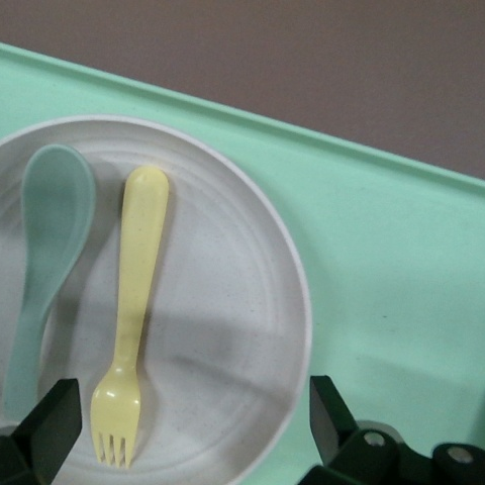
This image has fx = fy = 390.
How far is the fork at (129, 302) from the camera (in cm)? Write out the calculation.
True size ≈ 16.1 cm
Edge pixels: (108, 463), (147, 166)
Size in pixels = √((147 - 108)² + (463 - 166)²) = 300 px
Distance = focal length × true size / size in pixels = 390 × 16.1 / 300 = 20.9 cm
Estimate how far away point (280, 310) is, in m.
0.200
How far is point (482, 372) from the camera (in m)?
0.198
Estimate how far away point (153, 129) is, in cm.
17.9
